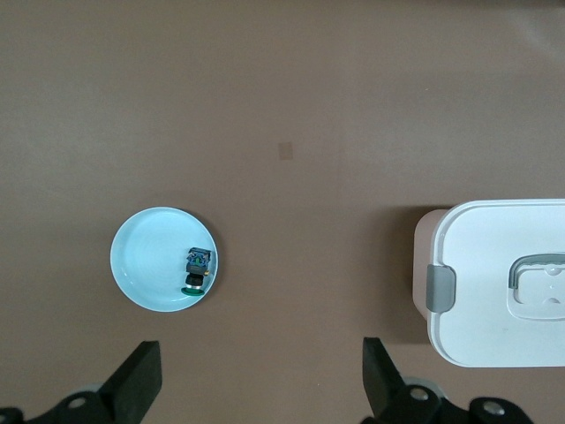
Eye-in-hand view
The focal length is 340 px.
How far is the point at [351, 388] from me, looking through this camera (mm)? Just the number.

639

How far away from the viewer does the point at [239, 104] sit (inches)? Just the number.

22.6

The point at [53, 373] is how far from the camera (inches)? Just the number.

24.5

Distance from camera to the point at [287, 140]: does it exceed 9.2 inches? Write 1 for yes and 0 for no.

1

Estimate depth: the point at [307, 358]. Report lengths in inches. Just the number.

24.8

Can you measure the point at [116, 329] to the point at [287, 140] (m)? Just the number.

0.456

